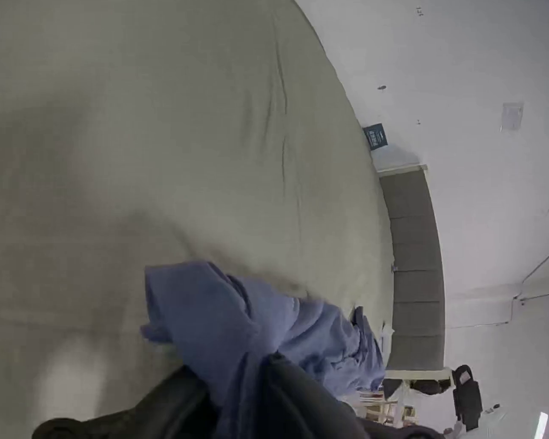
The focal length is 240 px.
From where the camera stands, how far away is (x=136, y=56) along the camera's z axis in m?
0.125

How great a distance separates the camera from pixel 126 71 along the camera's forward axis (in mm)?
118

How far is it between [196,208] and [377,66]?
3.821ft

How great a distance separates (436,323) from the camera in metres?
0.908

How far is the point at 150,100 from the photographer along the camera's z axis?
0.440ft

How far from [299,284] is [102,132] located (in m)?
0.247

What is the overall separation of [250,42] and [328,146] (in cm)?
26.6

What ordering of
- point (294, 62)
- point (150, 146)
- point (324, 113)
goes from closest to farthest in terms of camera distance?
point (150, 146) < point (294, 62) < point (324, 113)

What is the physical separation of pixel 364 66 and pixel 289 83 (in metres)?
0.854

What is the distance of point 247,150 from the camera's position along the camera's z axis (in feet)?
0.735

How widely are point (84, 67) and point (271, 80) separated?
25.2 centimetres

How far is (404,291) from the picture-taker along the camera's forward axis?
105.2cm

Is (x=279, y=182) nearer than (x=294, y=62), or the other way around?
(x=279, y=182)

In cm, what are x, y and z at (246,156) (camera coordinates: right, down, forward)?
(-2.5, -5.9, 22.1)

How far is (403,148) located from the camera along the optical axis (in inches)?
52.31

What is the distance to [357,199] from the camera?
0.663 metres

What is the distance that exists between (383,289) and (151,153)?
3.230 feet

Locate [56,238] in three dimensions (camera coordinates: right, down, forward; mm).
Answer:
(-99, 6, 79)

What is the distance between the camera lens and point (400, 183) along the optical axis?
136.3 centimetres

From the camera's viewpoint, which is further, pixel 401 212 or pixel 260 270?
pixel 401 212

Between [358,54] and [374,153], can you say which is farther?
[374,153]

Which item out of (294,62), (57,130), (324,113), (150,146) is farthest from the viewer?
(324,113)

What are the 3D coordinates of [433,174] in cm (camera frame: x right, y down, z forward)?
(111.3, -33.2, 146.2)
